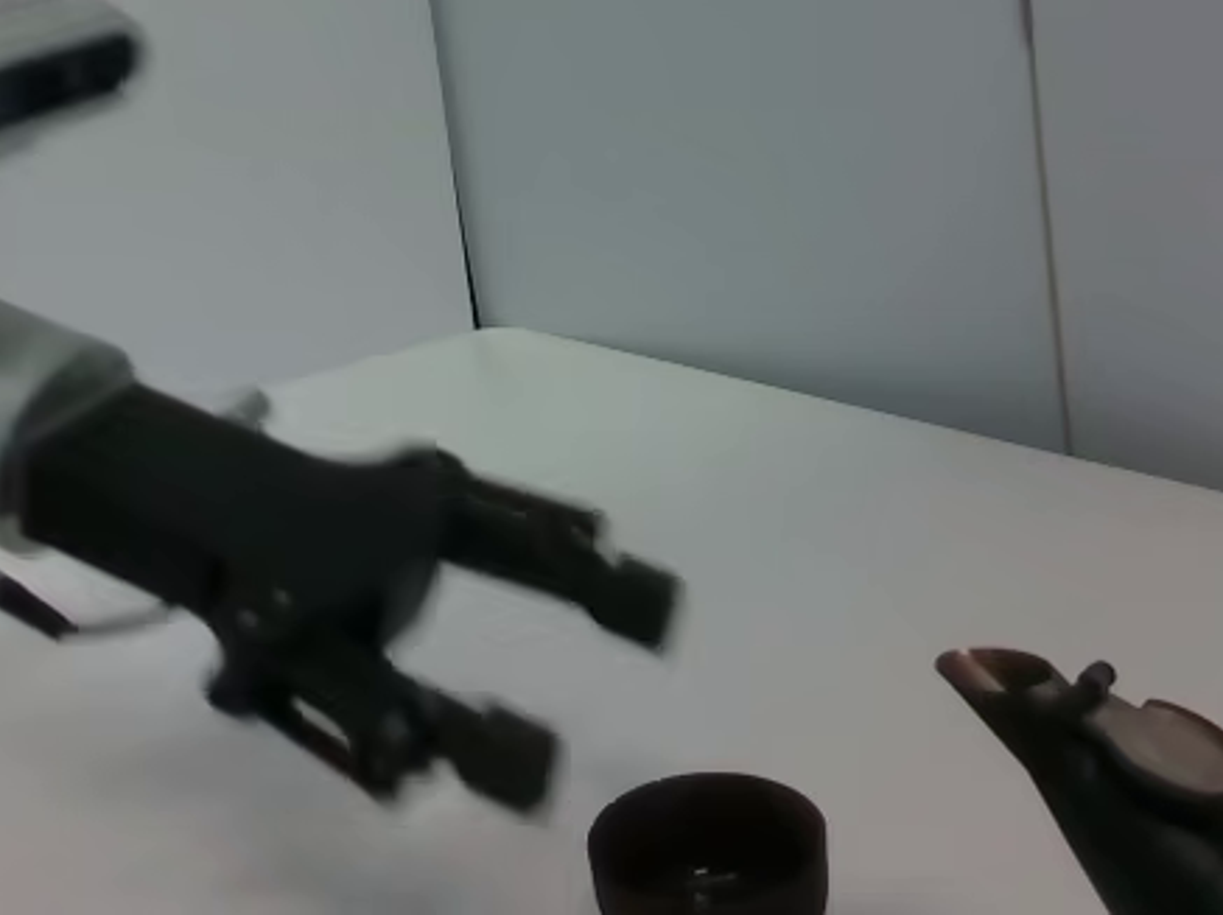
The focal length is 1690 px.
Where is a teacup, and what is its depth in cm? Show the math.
Pixel: (706, 846)
Edges: (589, 843), (826, 843)
Span in the image = 826 - 589 = 237 px
True span ≈ 5.0 cm
Depth = focal length × true span / span in the image = 1690 × 5.0 / 237 = 35.7 cm
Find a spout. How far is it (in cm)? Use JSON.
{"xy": [1120, 765], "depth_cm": 25.9}
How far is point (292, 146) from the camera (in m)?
0.917
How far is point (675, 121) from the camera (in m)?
0.808
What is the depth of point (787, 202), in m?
0.760
